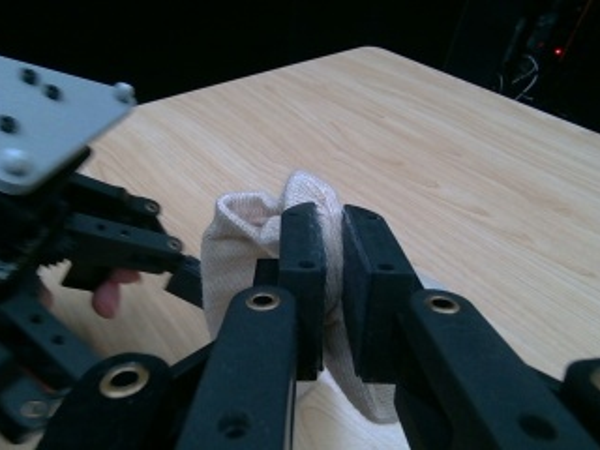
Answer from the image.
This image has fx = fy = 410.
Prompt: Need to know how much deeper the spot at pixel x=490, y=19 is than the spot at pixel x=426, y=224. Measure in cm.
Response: 118.8

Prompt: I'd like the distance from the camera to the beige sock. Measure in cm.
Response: 12.1

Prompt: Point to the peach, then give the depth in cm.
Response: Can't see any peach.

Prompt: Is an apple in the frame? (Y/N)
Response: N.

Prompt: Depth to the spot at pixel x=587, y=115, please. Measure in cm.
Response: 142.0

